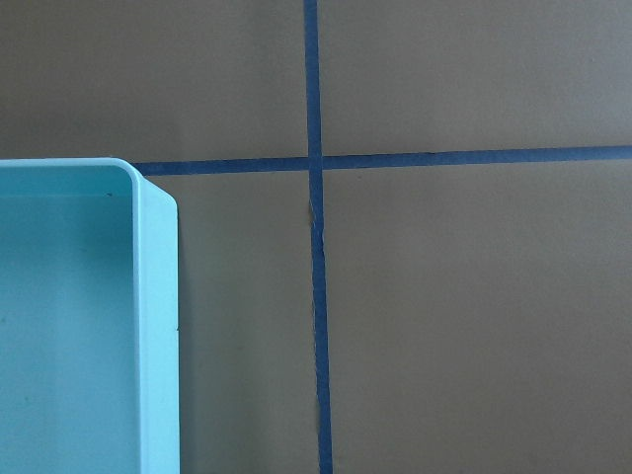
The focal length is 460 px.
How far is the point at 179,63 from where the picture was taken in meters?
0.351

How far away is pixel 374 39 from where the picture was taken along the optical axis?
13.90 inches

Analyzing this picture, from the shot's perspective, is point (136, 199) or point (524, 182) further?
point (524, 182)

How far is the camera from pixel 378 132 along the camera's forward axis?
1.161ft

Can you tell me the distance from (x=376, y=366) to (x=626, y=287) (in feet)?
0.677

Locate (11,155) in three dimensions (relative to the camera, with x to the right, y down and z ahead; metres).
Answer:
(-0.235, -0.061, 0.349)

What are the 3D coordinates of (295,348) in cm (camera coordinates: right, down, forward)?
(-1.6, 8.8, 35.4)

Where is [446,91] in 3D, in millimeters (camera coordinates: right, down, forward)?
(102, -112, 354)

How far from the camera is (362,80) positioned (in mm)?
353

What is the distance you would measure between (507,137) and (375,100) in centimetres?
10.7

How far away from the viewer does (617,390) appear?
35.7 cm

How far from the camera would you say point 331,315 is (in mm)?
354

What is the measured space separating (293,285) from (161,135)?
0.154 meters

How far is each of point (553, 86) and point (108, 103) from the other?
346 mm

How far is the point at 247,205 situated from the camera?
353mm

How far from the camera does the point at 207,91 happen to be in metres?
0.352

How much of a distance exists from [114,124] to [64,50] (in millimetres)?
69

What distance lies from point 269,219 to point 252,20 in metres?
0.155

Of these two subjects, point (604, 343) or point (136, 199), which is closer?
point (136, 199)

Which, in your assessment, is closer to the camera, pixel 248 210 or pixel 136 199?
pixel 136 199

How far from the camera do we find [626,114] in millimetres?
357
